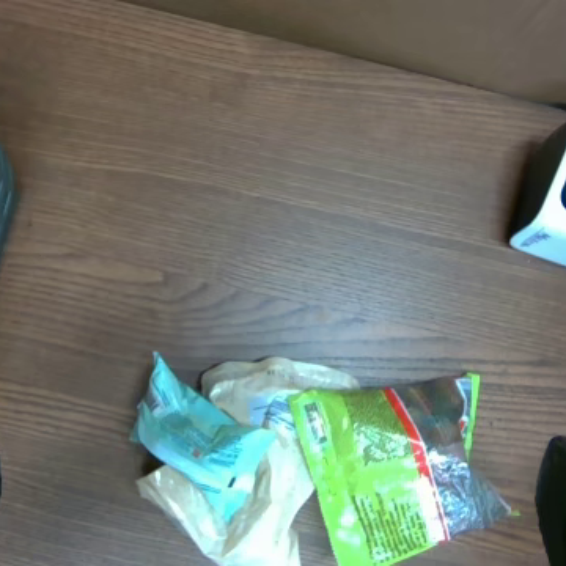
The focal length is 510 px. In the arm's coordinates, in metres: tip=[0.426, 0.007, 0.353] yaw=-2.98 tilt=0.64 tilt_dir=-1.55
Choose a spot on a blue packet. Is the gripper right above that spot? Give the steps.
Blue packet: at (216, 448)
Going straight down, the gripper lands at: (218, 395)
Error right in the picture ≈ -0.002 m
Error up in the picture ≈ -0.036 m
Picture right, in the arm's axes = (cos(yaw), sin(yaw)) = (cos(-2.98), sin(-2.98)) = (-0.987, -0.161)
Picture up, in the arm's axes = (-sin(yaw), cos(yaw)) = (0.161, -0.987)
Move = error right × picture right + error up × picture up = -0.002 × (-0.987, -0.161) + (-0.036) × (0.161, -0.987) = (-0.004, 0.036) m
New position = tip + move = (0.426, 0.007) + (-0.004, 0.036) = (0.422, 0.043) m
Length of the move = √((-0.004)² + 0.036²) = 0.036 m
Lined up (within 0.02 m)? 0.036 ≥ 0.02, so no
